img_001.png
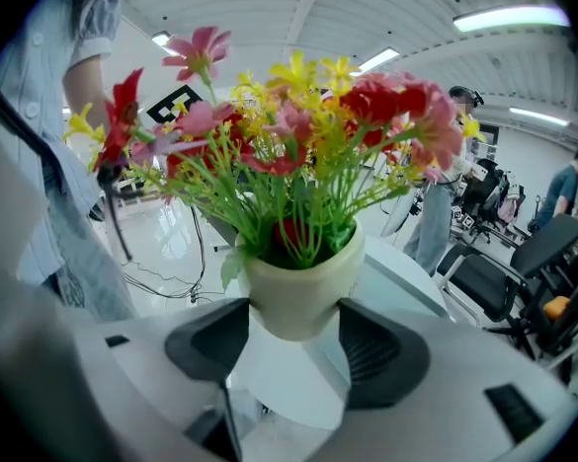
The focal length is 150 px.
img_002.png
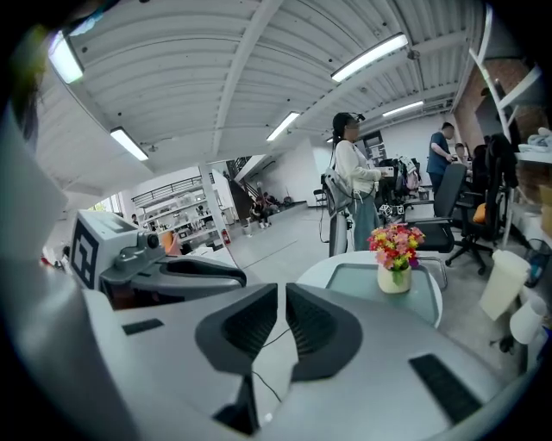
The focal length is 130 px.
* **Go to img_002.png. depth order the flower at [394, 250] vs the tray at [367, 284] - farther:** tray
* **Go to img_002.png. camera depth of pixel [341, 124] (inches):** 35
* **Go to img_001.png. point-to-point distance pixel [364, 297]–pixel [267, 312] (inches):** 10
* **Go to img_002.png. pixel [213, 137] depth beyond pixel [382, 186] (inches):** 38
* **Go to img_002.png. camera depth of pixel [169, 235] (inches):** 93
